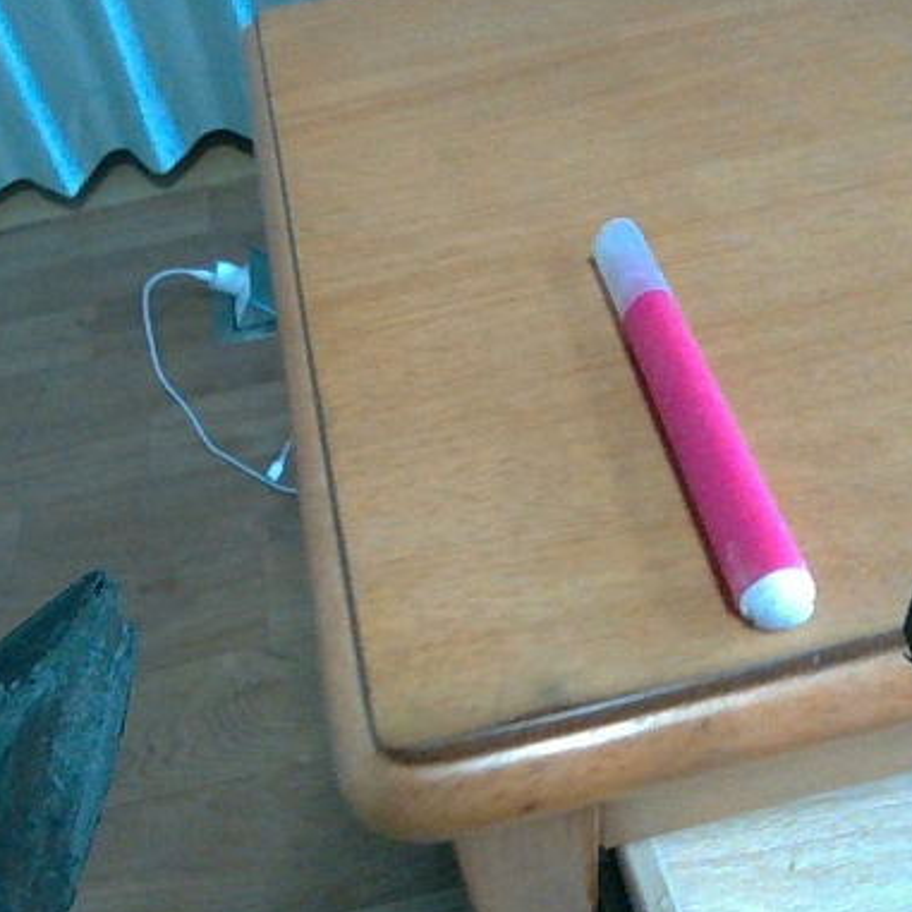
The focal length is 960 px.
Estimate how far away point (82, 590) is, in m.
0.092
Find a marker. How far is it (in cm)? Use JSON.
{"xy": [700, 432], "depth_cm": 22.0}
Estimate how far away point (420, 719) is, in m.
0.194
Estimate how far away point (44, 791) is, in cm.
8.1
